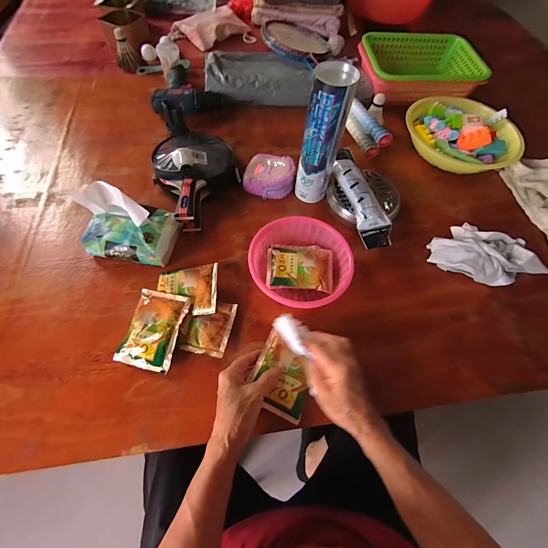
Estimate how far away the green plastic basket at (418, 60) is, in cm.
76.7
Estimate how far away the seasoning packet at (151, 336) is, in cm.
42.3
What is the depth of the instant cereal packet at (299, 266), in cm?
48.0
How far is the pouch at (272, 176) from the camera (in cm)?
59.3
